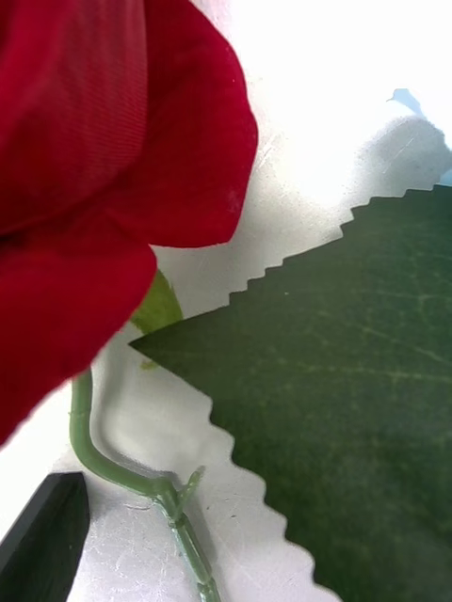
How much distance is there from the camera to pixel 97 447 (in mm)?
95

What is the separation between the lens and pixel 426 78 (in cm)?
7.1

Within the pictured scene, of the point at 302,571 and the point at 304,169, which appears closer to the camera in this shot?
the point at 304,169

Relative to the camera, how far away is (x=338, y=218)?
7.9 centimetres

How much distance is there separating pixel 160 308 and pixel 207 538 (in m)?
0.07

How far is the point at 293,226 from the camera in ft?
0.26

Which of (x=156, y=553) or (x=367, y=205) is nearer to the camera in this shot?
(x=367, y=205)

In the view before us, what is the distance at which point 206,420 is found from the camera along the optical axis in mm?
94

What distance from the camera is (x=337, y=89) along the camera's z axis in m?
0.07

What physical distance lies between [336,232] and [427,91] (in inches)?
1.24

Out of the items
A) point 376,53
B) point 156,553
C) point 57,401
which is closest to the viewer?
point 376,53

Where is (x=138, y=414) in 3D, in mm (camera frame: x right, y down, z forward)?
(-21, 28, 92)

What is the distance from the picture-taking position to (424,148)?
75mm

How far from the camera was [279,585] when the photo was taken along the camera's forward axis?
0.12m

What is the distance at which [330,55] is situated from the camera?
68 mm

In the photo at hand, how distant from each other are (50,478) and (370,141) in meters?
0.11

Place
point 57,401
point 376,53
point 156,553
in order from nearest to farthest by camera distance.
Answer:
point 376,53
point 57,401
point 156,553

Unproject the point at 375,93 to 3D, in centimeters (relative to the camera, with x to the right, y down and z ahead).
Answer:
(2.9, -4.0, 7.1)

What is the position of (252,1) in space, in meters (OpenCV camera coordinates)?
(0.005, -0.053, 0.065)

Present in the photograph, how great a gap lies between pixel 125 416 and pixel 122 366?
0.047 ft

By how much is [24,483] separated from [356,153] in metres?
0.12
